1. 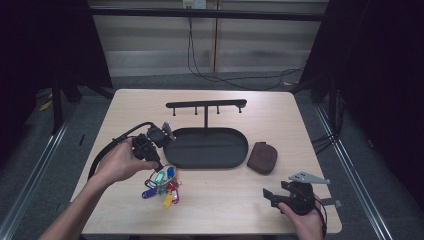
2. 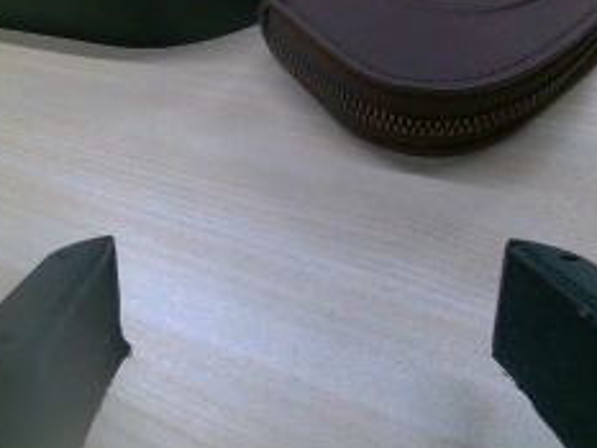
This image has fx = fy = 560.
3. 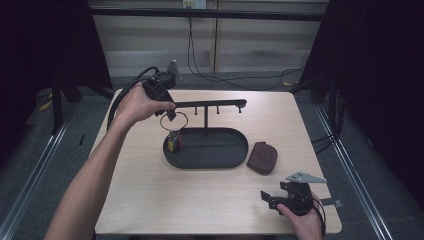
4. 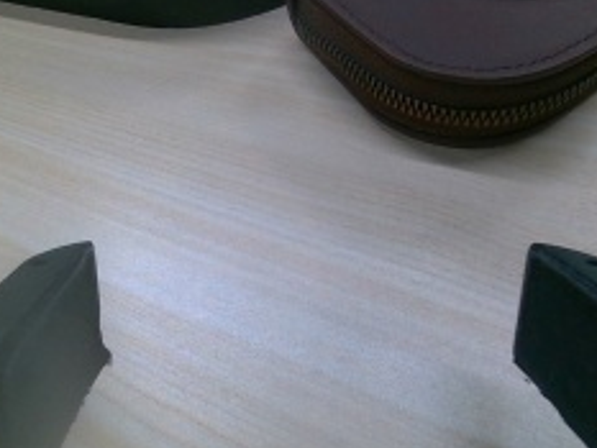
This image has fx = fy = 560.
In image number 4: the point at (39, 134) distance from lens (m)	0.189
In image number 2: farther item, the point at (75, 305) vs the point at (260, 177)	point at (260, 177)
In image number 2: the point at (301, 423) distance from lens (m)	0.133
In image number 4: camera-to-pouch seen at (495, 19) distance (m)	0.150
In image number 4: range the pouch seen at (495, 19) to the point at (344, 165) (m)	0.055
